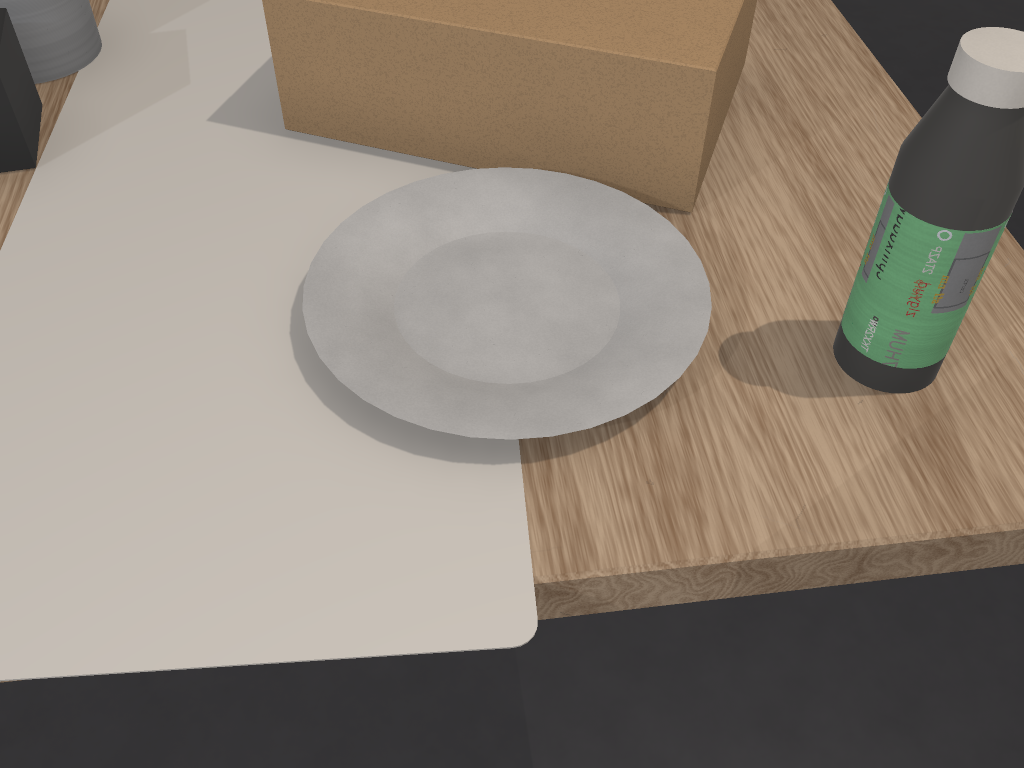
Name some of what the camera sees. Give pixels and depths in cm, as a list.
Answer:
- plate (506, 303): 44.2 cm

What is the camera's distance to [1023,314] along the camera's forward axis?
448 mm

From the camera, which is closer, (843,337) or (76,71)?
(843,337)

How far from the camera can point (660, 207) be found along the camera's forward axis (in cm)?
50.0

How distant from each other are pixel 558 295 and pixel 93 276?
8.44 inches

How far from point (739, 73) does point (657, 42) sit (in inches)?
5.46

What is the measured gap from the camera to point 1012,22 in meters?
2.284

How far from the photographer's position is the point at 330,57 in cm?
50.0

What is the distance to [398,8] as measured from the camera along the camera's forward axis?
47.5 centimetres

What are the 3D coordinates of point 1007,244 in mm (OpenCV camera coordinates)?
(240, -68, 482)

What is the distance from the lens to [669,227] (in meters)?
0.464

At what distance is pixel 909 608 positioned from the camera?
1.228 meters

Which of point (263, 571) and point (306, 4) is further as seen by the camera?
point (306, 4)

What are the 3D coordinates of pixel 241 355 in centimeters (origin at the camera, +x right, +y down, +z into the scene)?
(-11.5, -1.2, 42.4)

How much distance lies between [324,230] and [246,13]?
0.236m

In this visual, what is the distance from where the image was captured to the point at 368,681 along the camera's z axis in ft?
3.788

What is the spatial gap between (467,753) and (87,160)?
79.8 centimetres

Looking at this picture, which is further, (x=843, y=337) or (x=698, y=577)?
(x=843, y=337)
